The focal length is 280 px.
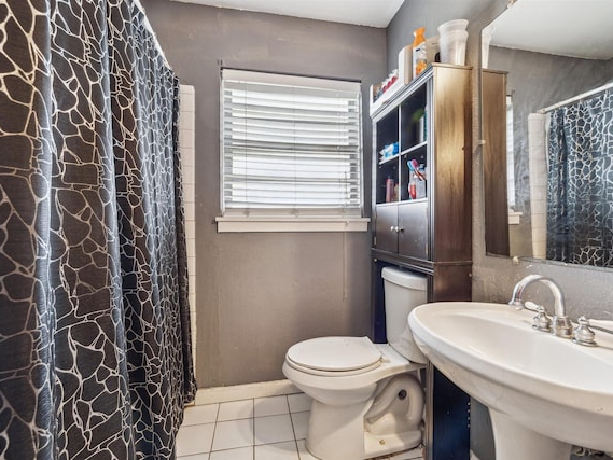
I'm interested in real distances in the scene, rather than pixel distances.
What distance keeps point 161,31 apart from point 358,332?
2.16 meters

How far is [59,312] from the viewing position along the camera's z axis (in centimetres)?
60

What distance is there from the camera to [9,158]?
0.44 metres

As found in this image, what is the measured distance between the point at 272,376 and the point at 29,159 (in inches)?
64.9

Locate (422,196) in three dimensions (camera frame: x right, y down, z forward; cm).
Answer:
(51, -15, 126)

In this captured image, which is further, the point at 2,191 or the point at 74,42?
the point at 74,42

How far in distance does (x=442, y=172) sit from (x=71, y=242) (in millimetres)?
1209

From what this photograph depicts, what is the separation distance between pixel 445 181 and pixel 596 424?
0.83 m

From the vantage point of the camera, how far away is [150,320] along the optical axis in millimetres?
875

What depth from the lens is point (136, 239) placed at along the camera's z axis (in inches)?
33.7

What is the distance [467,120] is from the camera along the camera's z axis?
1.14m

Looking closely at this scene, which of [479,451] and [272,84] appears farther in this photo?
[272,84]

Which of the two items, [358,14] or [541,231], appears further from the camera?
[358,14]

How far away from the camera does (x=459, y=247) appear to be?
45.3 inches

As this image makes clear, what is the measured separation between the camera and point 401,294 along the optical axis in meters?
1.36

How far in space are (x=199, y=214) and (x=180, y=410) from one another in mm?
1002

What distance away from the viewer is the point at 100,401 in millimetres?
653

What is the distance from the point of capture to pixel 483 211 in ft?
3.69

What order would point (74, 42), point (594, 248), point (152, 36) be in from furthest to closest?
1. point (152, 36)
2. point (594, 248)
3. point (74, 42)

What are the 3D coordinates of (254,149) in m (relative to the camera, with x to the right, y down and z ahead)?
(-0.32, -0.49, 1.72)

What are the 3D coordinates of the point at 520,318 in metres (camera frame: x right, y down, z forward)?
(0.67, 0.28, 0.89)

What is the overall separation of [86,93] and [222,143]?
40.1 inches

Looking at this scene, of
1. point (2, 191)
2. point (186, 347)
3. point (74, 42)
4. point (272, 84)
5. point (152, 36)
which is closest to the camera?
point (2, 191)
